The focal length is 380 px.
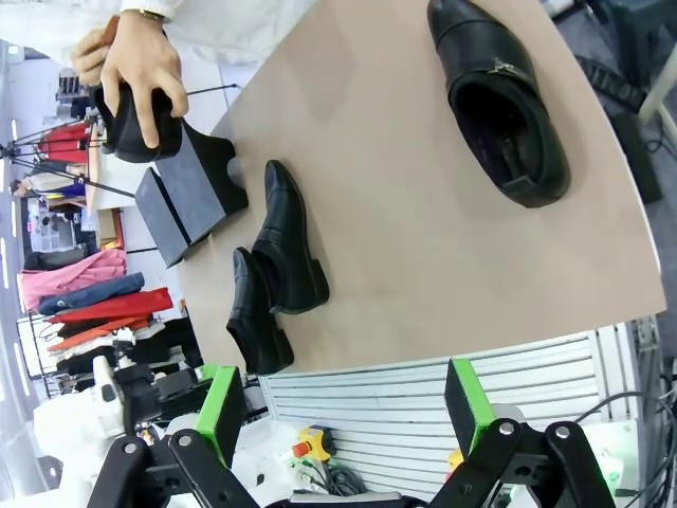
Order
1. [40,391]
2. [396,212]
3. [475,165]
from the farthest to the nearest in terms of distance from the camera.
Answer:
[40,391], [396,212], [475,165]

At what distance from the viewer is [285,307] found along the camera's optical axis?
0.598 m

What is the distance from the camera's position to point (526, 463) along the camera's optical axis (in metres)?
0.085

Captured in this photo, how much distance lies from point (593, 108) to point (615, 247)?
141 millimetres

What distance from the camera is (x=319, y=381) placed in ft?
3.121

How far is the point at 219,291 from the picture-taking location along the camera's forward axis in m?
0.971

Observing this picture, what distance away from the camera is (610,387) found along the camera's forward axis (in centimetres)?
43.3

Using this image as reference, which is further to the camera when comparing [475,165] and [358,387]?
[358,387]

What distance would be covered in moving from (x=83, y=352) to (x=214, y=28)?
6.240 ft

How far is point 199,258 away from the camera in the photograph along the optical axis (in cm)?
103.9

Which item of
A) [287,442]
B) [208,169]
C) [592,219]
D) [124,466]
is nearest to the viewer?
[124,466]

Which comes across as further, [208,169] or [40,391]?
[40,391]

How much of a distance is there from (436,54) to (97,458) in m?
0.753

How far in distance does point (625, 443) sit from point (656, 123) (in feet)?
3.303

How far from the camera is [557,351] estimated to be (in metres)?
0.496

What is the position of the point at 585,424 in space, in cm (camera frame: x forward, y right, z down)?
(45.7, 37.2, 24.3)

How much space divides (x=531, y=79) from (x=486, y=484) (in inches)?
13.76

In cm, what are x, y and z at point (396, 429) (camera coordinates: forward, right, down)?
(77.6, 12.6, 36.0)

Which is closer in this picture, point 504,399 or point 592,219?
point 592,219

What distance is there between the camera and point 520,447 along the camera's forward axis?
0.288 feet

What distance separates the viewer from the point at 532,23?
32.3 centimetres

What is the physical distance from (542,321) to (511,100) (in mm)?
241

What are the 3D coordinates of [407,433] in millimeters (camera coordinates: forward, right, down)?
(752, 148, 361)
